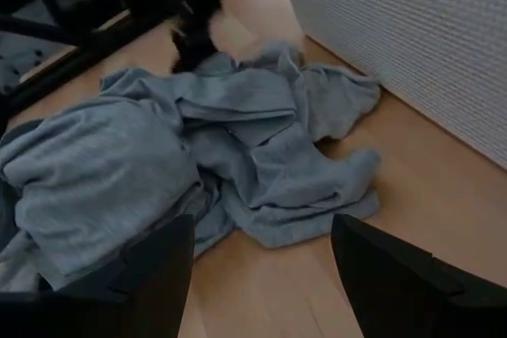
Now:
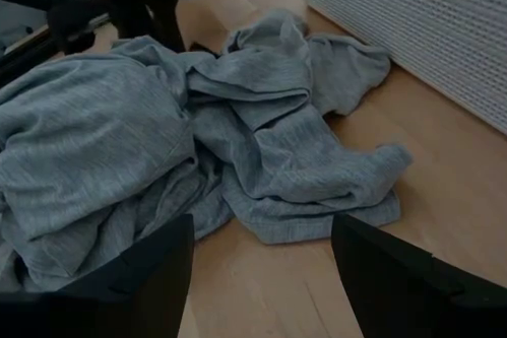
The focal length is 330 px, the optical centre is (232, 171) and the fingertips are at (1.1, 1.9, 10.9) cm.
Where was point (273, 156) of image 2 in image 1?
[267, 170]
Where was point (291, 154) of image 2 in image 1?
[283, 167]
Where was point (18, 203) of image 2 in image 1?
[48, 245]
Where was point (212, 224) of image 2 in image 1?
[219, 234]
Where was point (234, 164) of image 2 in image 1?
[234, 180]
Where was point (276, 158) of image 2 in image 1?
[271, 172]
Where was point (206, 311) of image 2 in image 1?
[215, 323]
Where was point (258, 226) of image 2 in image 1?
[260, 233]
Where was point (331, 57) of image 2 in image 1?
[326, 86]
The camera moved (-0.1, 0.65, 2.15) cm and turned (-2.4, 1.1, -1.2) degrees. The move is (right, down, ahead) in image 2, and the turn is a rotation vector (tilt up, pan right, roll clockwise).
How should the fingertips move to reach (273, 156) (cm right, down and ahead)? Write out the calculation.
In image 1: (267, 170)
Lens distortion: too large to triangulate
Depth by eye ≈ 20.4 cm
Right of the camera = (x - centre x) * depth / focal length = (273 - 232) * 20.4 / 330 = 2.5 cm
Down from the camera = (y - centre y) * depth / focal length = (156 - 171) * 20.4 / 330 = -0.9 cm
Offset = (right, down, depth) - fingertips = (2.5, -0.9, 20.4) - (1.1, 1.9, 10.9) = (1.4, -2.8, 9.5) cm
Between the fingers? no
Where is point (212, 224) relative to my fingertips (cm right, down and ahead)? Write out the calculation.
In image 1: (219, 234)
Lens distortion: small
Corrected for the turn = (219, 234) rotated by (2.4, -1.1, 1.2) degrees = (212, 219)
Disparity in y = 219 - 224 = -5 px, too small to triangulate
Depth by eye ≈ 22.3 cm
Right of the camera = (x - centre x) * depth / focal length = (212 - 232) * 22.3 / 330 = -1.4 cm
Down from the camera = (y - centre y) * depth / focal length = (224 - 171) * 22.3 / 330 = 3.6 cm
Offset = (right, down, depth) - fingertips = (-1.4, 3.6, 22.3) - (1.1, 1.9, 10.9) = (-2.5, 1.7, 11.4) cm
Between the fingers? no
